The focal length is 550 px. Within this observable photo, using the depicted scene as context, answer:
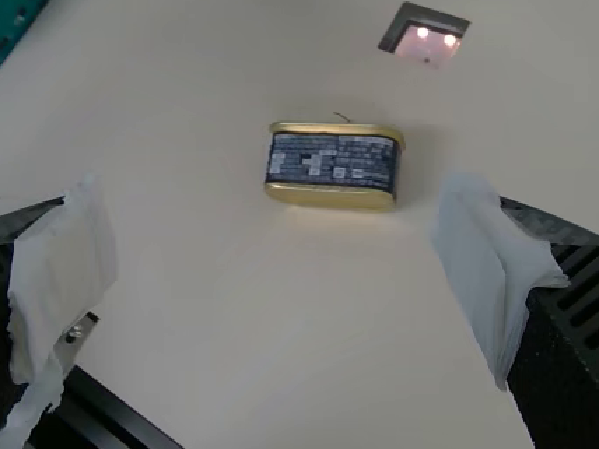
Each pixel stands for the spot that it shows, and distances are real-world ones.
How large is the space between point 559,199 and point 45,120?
0.467 m

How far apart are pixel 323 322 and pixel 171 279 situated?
132 mm

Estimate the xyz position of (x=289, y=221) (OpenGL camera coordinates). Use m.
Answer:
(-0.008, 0.002, -0.439)

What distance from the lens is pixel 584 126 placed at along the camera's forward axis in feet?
1.324

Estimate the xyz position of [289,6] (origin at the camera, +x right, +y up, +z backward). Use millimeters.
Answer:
(-10, 202, -503)

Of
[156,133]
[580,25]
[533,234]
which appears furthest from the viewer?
[156,133]

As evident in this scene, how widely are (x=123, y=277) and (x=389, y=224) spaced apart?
0.735 feet

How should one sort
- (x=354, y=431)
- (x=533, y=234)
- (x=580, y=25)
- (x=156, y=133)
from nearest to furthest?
(x=533, y=234) → (x=354, y=431) → (x=580, y=25) → (x=156, y=133)

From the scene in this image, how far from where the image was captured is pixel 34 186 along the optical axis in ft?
1.690

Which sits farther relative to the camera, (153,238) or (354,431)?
(153,238)

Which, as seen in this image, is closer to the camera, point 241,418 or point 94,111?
point 241,418

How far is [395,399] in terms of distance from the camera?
381mm

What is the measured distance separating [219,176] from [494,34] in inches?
10.11

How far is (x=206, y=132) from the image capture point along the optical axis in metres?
0.485

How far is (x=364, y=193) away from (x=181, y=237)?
6.59 inches

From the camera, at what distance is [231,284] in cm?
43.6

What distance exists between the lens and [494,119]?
0.423 metres

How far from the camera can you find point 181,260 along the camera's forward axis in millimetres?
453

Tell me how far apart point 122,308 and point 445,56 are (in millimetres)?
337

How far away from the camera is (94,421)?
43.7cm

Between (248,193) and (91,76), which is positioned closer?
(248,193)

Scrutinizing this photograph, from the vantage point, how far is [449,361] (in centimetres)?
38.0

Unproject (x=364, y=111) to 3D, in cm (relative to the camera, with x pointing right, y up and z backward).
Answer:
(5.4, 9.4, -45.2)
